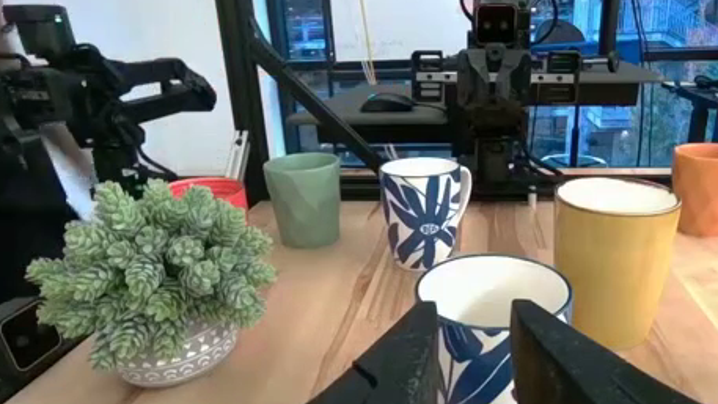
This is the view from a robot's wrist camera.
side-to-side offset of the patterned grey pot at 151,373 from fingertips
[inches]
Left 7.8 inches.

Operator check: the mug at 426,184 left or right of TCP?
Left.

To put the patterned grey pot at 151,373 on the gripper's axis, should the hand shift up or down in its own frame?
Down.

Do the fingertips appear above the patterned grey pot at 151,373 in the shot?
Yes.

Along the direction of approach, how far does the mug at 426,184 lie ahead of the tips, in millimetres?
Roughly 389 millimetres.

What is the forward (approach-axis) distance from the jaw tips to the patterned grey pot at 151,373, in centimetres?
Roughly 19.4 centimetres.

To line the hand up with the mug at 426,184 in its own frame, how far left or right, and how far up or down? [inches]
Left 0.5 inches / down 3.0 inches.

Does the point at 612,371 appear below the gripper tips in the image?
Yes.

